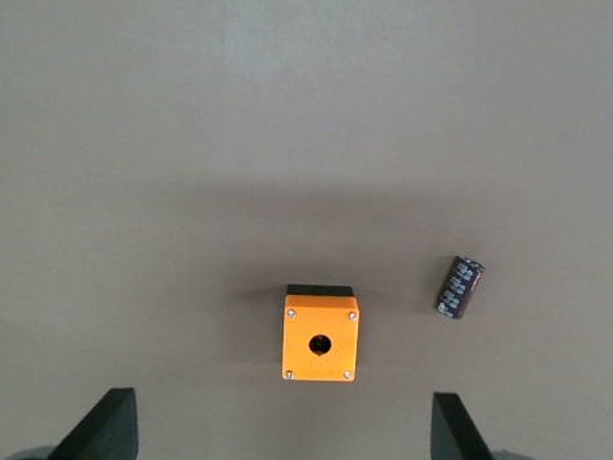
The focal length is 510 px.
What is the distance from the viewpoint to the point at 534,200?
520 millimetres

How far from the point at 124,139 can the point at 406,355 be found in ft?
1.239

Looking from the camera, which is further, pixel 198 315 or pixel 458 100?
pixel 198 315

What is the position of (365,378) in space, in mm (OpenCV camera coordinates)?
(66, 169, 571)

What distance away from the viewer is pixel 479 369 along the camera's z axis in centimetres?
57.0

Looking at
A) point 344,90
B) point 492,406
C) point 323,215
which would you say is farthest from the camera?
point 492,406

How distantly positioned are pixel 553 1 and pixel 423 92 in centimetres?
15.0

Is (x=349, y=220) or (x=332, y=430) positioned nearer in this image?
(x=349, y=220)

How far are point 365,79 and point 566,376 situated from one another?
409 millimetres

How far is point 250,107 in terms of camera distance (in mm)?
494

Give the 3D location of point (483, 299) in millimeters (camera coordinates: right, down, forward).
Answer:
(194, 76, 548)

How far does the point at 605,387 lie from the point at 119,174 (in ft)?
1.948

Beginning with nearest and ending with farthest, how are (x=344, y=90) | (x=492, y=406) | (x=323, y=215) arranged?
1. (x=344, y=90)
2. (x=323, y=215)
3. (x=492, y=406)

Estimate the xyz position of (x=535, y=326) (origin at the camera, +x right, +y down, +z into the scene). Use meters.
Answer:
(0.257, 0.109, 0.557)

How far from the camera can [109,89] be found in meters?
0.488

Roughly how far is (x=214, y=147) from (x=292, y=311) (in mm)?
179

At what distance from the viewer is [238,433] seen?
58.7 centimetres

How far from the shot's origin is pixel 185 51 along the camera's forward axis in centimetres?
48.0

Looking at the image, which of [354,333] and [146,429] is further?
[146,429]

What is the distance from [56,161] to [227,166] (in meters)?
0.169

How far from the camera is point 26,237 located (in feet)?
1.723

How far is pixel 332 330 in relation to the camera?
49.2cm

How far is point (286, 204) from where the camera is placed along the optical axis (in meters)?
0.519
